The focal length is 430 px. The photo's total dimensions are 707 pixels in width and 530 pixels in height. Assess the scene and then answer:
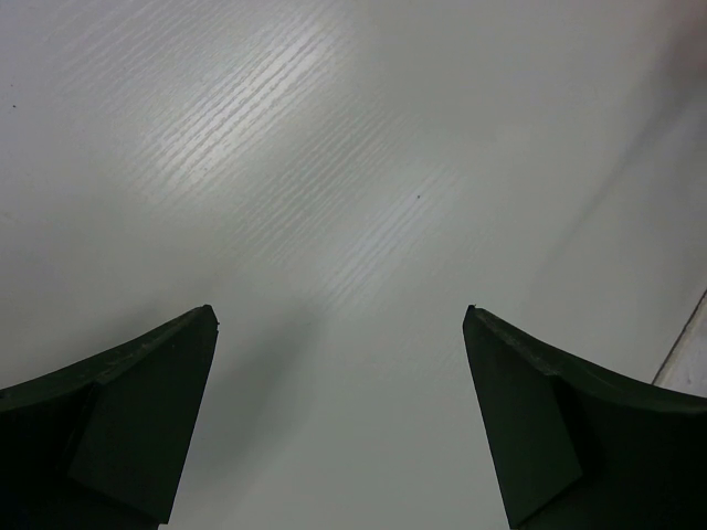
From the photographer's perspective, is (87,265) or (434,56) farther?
(434,56)

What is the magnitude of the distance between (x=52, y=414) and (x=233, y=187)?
142 mm

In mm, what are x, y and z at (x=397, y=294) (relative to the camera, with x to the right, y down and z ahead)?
(23, 17, 250)

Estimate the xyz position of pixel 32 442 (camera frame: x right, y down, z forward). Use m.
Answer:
(-0.051, 0.027, 0.067)

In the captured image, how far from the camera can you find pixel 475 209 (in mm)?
271

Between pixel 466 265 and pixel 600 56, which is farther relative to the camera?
pixel 600 56

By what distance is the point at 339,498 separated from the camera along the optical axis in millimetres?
249

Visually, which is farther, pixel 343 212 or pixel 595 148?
pixel 595 148

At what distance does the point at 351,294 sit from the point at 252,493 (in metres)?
0.115

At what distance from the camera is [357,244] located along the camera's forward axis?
9.20 inches

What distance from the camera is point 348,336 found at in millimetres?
238

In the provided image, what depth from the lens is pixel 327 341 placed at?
23.2 centimetres

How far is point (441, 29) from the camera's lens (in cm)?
24.3

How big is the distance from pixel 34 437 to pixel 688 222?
0.498m

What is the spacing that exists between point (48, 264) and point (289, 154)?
112 millimetres

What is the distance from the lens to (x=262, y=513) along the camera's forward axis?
0.226 metres

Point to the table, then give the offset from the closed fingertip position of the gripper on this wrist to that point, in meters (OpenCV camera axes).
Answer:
[331, 133], offset (-0.006, -0.086, 0.070)

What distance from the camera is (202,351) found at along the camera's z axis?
14.0 centimetres
